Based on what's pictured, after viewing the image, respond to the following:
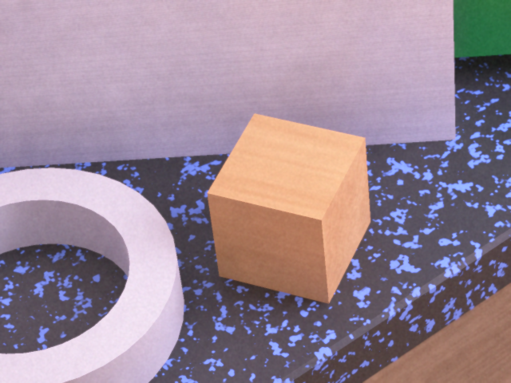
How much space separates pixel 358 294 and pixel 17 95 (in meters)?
0.15

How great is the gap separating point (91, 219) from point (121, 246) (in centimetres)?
1.8

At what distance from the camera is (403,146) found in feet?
2.53

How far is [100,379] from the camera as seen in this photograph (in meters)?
0.68

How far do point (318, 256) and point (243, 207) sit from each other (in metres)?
0.03

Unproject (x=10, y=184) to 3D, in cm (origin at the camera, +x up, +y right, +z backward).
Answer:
(0.3, -9.3, -74.0)

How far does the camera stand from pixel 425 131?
30.23 inches

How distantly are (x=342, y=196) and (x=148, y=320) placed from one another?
83mm

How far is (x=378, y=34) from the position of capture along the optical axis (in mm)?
733

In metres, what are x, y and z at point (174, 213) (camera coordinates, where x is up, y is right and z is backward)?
(-0.009, -0.031, -0.755)

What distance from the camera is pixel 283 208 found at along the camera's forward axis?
0.69m

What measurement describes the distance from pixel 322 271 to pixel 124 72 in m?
0.11

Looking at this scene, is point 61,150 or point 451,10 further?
point 61,150

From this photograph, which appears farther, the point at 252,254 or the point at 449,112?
the point at 449,112

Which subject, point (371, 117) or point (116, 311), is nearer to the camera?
point (116, 311)

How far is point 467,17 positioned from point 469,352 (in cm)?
99.3

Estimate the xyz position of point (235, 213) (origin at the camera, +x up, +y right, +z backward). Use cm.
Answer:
(-0.8, -0.7, -70.0)

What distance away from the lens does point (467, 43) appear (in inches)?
30.45

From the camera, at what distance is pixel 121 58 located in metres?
0.74

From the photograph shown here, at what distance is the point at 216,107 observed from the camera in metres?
0.76

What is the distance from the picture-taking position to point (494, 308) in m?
1.76
